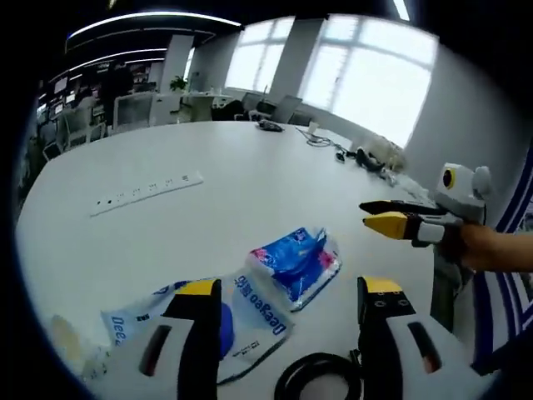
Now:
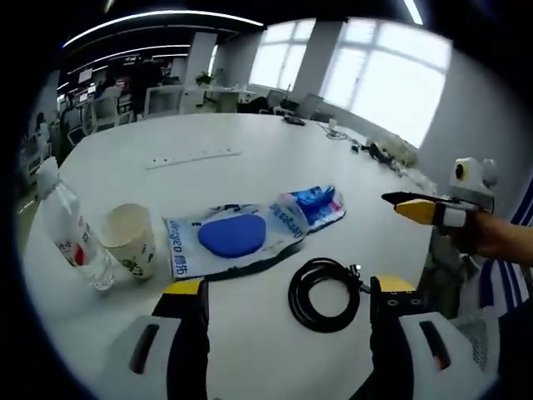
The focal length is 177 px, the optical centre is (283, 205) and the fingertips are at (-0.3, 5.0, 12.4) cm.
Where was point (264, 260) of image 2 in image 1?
[237, 374]
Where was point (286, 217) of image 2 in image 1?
[259, 302]
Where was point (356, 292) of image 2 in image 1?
[358, 381]
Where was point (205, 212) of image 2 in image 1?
[150, 299]
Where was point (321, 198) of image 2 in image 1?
[309, 253]
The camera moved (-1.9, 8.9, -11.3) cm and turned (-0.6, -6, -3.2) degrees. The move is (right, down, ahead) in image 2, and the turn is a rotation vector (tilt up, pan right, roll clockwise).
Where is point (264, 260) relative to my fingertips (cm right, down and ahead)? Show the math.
Same point in image 1: (237, 374)
Lens distortion: too large to triangulate
Depth ≈ 23.1 cm
Right of the camera ≈ -2.6 cm
Down from the camera ≈ 7.5 cm
From the fingertips = (right, down, depth) - fingertips = (-2.6, 7.5, 23.1) - (-0.3, 5.0, 12.4) = (-2.3, 2.5, 10.7) cm
Between the fingers? no
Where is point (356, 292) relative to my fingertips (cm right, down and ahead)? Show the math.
Same point in image 1: (358, 381)
Lens distortion: too large to triangulate
Depth ≈ 22.2 cm
Right of the camera ≈ 10.8 cm
Down from the camera ≈ 12.9 cm
From the fingertips = (right, down, depth) - fingertips = (10.8, 12.9, 22.2) - (-0.3, 5.0, 12.4) = (11.1, 7.9, 9.8) cm
Between the fingers? no
